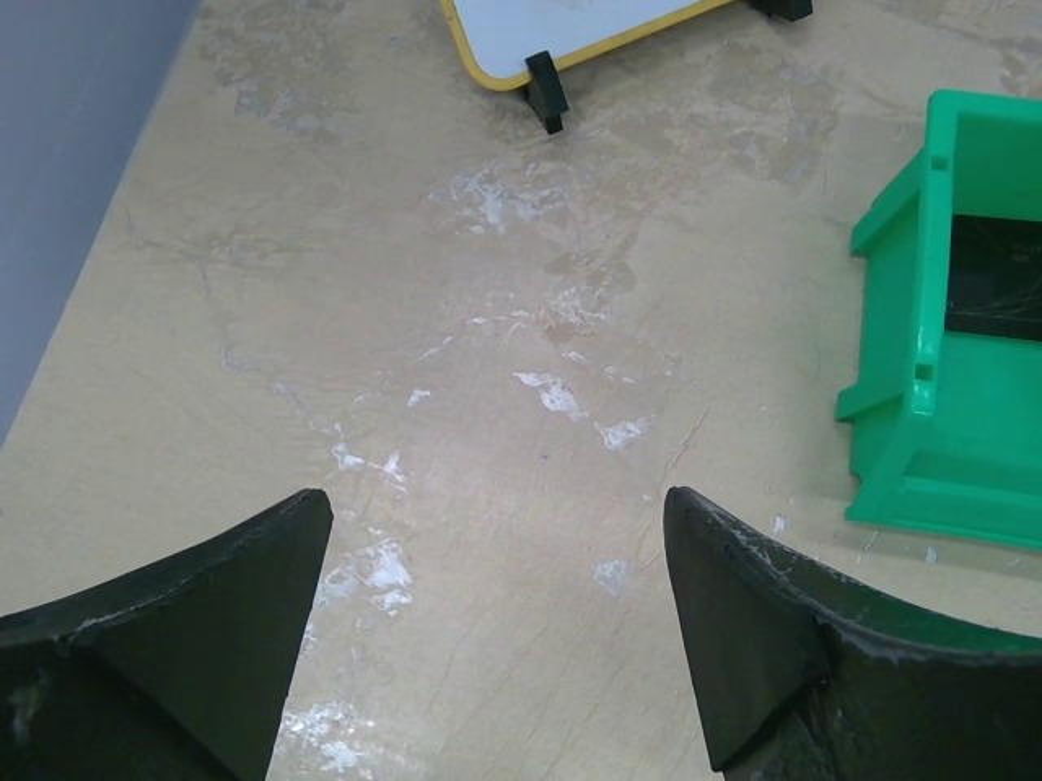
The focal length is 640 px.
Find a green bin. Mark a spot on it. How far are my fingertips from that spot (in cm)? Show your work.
Where the fingertips would meet: at (493, 502), depth ≈ 14.8 cm
Green bin: at (964, 349), depth ≈ 31.5 cm
Forward = object depth − fingertip depth = 31.5 − 14.8 = 16.7 cm
Right of the fingertips ≈ 22.7 cm
Down from the fingertips ≈ -4.9 cm
Straight-line distance = √(forward² + right² + down²) = √(16.7² + 22.7² + (-4.9)²) = 28.6 cm
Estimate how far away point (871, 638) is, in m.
0.063
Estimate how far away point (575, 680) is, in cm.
29.8
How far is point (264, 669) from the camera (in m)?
0.109
